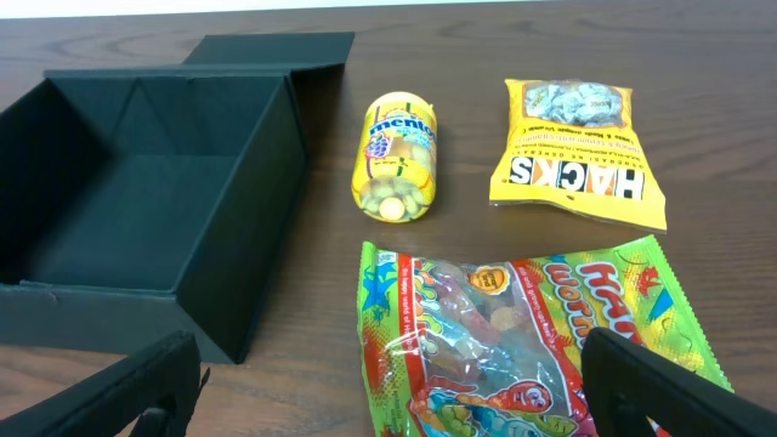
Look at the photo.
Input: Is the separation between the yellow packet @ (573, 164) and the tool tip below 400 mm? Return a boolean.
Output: true
